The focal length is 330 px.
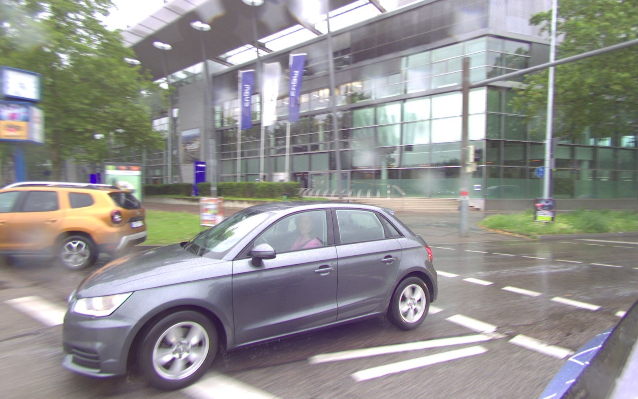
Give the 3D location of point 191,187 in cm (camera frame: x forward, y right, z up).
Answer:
(2867, -1072, 70)

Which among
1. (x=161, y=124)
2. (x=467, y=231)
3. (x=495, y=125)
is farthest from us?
(x=161, y=124)

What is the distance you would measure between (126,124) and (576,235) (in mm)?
24708

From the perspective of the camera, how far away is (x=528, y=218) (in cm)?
1462

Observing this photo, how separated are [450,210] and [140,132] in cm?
2325

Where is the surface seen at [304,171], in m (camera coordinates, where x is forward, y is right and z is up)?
(35.76, -1.06, 2.57)

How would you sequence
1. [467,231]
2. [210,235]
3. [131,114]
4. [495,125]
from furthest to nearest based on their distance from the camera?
[495,125] → [131,114] → [467,231] → [210,235]

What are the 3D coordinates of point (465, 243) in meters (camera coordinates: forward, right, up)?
(11.75, 5.36, -1.65)

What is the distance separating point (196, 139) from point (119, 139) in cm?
1803

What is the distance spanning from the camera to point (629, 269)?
6.90m

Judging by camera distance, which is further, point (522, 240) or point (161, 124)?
point (161, 124)

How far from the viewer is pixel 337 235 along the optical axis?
4.86 m

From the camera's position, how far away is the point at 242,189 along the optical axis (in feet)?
77.1

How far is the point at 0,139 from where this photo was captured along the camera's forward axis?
1134 cm

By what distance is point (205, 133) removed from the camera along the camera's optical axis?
45262 mm

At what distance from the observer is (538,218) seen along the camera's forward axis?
1336 centimetres

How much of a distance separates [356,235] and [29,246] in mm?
6318

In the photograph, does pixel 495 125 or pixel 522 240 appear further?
pixel 495 125

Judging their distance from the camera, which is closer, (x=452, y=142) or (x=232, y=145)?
(x=452, y=142)

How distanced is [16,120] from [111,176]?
11.0 ft

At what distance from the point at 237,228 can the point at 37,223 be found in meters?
4.88

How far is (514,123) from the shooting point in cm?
3979

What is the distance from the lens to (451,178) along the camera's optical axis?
87.5 feet
